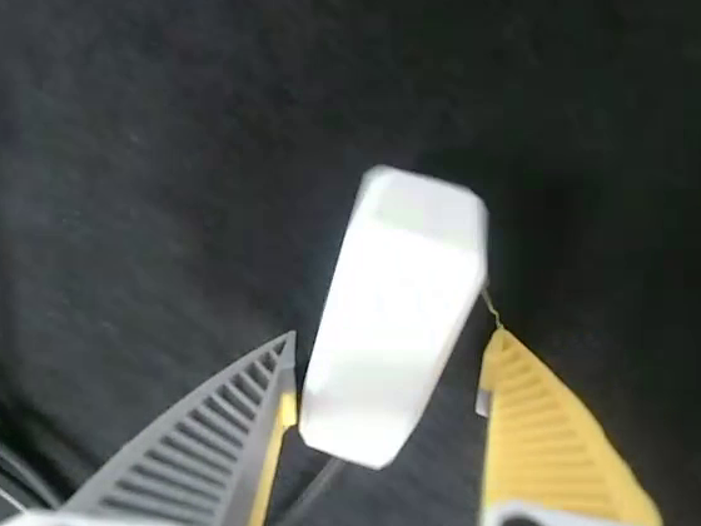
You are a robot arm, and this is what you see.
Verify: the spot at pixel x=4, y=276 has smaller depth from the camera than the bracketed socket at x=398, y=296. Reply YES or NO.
NO
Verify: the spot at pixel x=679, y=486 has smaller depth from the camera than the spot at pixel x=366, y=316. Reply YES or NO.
NO
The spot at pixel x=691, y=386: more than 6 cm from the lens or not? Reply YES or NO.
YES
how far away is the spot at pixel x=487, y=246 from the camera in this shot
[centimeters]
12.2 cm
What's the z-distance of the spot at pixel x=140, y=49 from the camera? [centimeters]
12.0 cm
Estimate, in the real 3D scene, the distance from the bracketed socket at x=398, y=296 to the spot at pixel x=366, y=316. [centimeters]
0.7 cm
